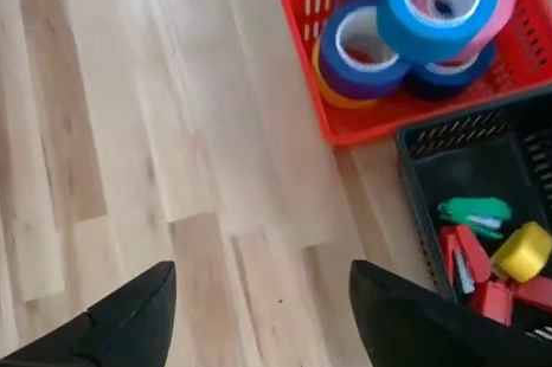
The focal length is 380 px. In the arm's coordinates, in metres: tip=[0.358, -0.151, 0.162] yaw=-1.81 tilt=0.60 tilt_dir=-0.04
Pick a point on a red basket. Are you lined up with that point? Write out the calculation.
Red basket: pixel (537, 60)
Going straight down, the gripper lands at: (279, 287)
Error right in the picture ~ 0.167 m
Error up in the picture ~ 0.139 m
Picture right, in the arm's axes = (cos(yaw), sin(yaw)) = (cos(-1.81), sin(-1.81)) = (-0.237, -0.972)
Picture up, in the arm's axes = (-sin(yaw), cos(yaw)) = (0.972, -0.237)
Move = error right * picture right + error up * picture up = 0.167 * (-0.237, -0.972) + 0.139 * (0.972, -0.237) = (0.096, -0.195) m
Goal = tip + move = (0.358, -0.151) + (0.096, -0.195) = (0.454, -0.346) m
Length of the move = sqrt(0.096**2 + (-0.195)**2) = 0.217 m
Lined up (within 0.02 m)? 0.217 >= 0.02, so no
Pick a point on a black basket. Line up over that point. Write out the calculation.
Black basket: pixel (513, 149)
Going straight down, the gripper lands at: (279, 287)
Error right in the picture ~ 0.164 m
Error up in the picture ~ 0.094 m
Picture right, in the arm's axes = (cos(yaw), sin(yaw)) = (cos(-1.81), sin(-1.81)) = (-0.237, -0.972)
Picture up, in the arm's axes = (-sin(yaw), cos(yaw)) = (0.972, -0.237)
Move = error right * picture right + error up * picture up = 0.164 * (-0.237, -0.972) + 0.094 * (0.972, -0.237) = (0.053, -0.182) m
Goal = tip + move = (0.358, -0.151) + (0.053, -0.182) = (0.411, -0.333) m
Length of the move = sqrt(0.053**2 + (-0.182)**2) = 0.190 m
Already lined up (within 0.02 m)? 0.190 >= 0.02, so no
